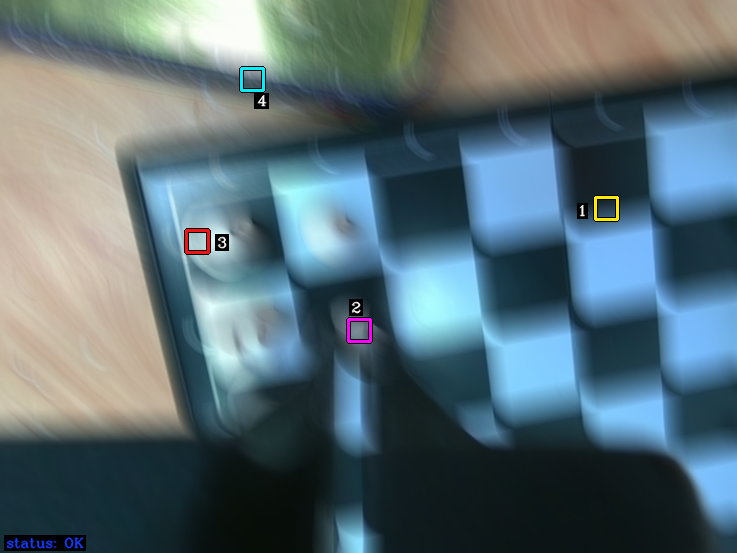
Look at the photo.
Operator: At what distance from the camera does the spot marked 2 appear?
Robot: 13.5 cm
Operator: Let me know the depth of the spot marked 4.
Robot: 13.5 cm
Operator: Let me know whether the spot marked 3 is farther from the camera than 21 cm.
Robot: No
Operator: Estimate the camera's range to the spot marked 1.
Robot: 18.1 cm
